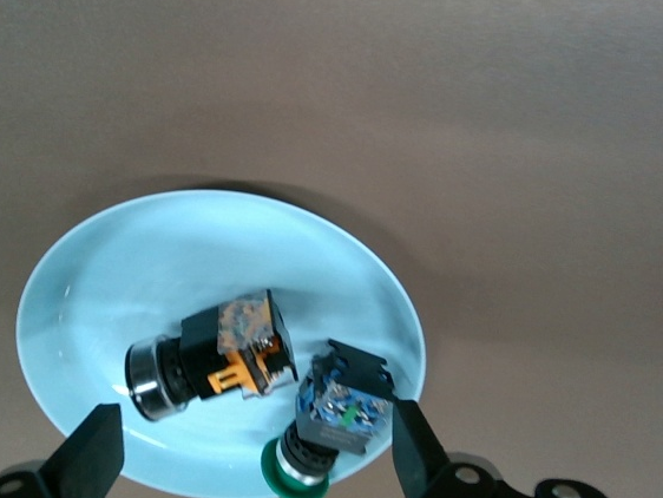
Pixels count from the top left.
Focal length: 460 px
Prompt: What's the sideways correction so the jaws line up with the orange switch at (221, 356)?
Response: 0.017 metres left to line up with the orange switch at (221, 356).

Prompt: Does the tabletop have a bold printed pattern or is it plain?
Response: It's plain, with no bold printed pattern.

Prompt: Find the gripper-frame vertical offset from the pointing axis to the orange switch at (221, 356).
Response: 0.014 metres up in the tool frame.

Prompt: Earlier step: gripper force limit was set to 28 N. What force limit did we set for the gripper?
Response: 28 N

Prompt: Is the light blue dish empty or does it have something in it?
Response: It has two switch-like parts in it.

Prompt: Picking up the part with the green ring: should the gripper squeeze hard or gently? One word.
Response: Gently

